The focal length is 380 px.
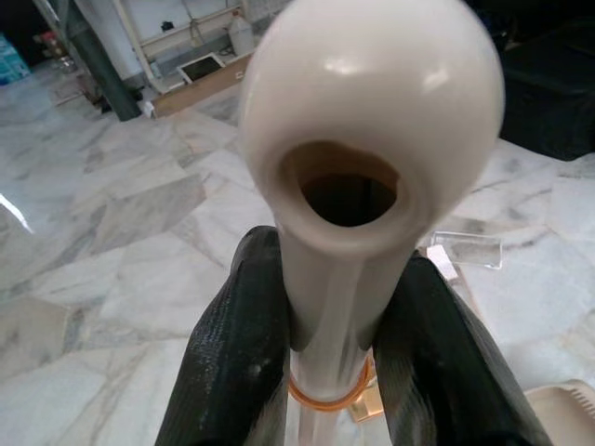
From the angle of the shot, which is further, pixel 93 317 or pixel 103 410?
pixel 93 317

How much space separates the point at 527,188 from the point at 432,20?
1.243 metres

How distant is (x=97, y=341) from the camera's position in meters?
1.030

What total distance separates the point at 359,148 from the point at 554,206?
1207mm

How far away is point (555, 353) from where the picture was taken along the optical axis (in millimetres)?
795

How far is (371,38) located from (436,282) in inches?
1.87

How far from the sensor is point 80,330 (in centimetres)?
107.1

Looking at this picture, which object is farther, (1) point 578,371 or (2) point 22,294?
(2) point 22,294

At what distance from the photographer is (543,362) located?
786 mm

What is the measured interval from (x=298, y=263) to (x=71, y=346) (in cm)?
121.4

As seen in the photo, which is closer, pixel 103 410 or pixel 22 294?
pixel 103 410

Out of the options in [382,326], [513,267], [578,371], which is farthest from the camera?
[513,267]

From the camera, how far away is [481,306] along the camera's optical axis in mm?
891

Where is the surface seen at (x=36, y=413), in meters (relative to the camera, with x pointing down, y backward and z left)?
(0.465, -0.920, 0.651)

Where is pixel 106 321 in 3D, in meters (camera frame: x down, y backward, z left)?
(0.281, -1.076, 0.563)

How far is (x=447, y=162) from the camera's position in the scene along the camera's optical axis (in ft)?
0.203

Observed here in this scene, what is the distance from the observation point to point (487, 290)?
3.007ft

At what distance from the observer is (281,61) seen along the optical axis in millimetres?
59

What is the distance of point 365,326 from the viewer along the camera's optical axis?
0.241 ft

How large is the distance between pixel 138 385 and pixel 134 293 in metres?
0.301

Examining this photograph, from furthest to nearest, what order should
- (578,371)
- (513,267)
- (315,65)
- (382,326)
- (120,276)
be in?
(120,276)
(513,267)
(578,371)
(382,326)
(315,65)

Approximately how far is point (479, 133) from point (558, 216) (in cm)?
117.1

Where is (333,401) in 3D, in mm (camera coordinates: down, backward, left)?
(50, -106, -8)
